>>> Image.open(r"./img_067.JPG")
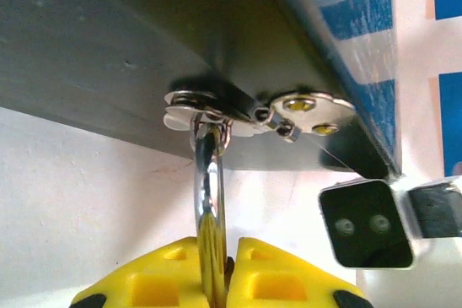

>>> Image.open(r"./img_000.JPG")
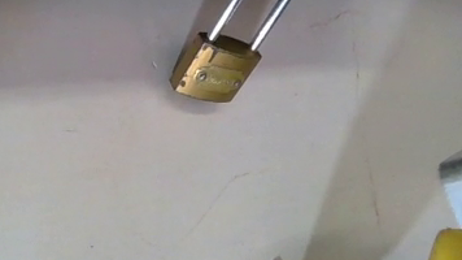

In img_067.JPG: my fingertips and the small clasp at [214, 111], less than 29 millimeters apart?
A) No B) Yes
A

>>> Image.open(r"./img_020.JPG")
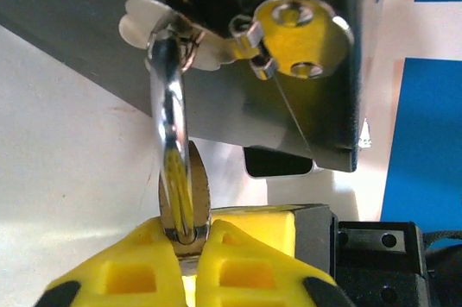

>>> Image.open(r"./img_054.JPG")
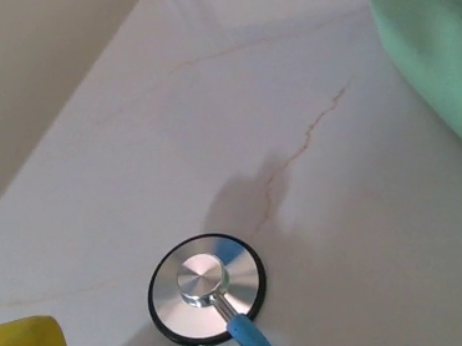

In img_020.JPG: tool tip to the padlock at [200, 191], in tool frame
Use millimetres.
2 millimeters to the right, 16 millimeters up, 1 millimeter forward

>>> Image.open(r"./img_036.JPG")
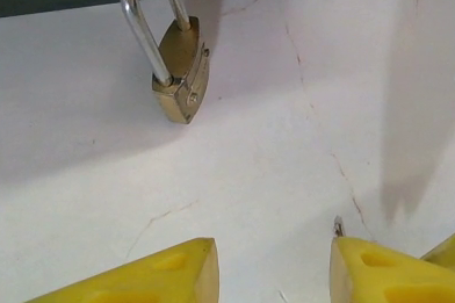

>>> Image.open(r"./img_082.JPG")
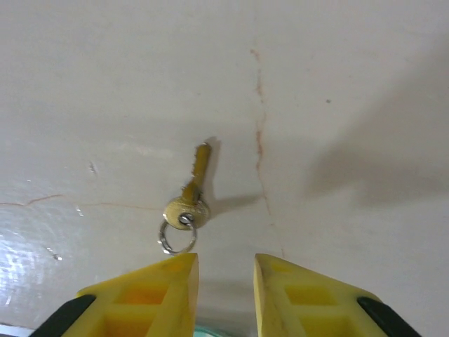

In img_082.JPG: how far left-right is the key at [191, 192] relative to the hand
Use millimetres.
13 millimeters to the left

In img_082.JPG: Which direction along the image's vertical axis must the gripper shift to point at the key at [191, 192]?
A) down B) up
B

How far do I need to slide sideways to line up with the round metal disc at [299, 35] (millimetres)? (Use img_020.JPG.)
16 millimeters to the right

